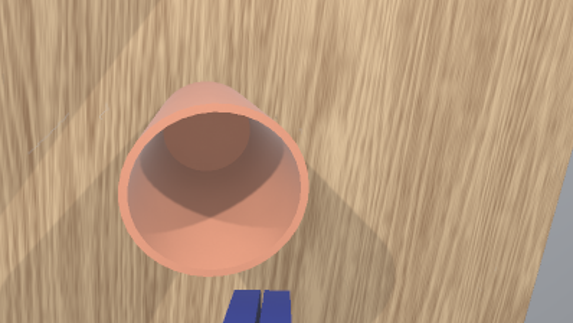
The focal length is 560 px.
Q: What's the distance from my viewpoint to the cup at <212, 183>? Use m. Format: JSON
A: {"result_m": 0.262}
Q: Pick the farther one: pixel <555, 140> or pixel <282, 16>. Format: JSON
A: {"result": "pixel <555, 140>"}
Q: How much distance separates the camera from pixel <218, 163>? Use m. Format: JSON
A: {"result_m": 0.273}
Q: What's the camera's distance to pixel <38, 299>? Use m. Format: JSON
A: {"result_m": 0.285}
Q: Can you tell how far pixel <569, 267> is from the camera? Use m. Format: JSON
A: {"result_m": 1.224}
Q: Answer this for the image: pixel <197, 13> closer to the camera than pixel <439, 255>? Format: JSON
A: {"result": true}
